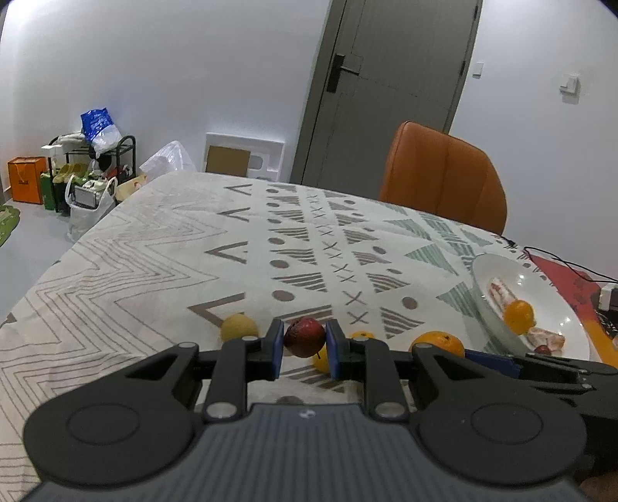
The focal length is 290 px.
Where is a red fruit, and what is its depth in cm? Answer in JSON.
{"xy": [304, 337], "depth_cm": 13.4}
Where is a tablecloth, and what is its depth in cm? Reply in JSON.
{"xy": [162, 247], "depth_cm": 25.7}
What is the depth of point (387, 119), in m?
1.466
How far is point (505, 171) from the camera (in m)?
1.051
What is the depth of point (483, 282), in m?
0.307
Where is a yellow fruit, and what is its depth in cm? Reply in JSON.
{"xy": [238, 328], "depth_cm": 18.0}
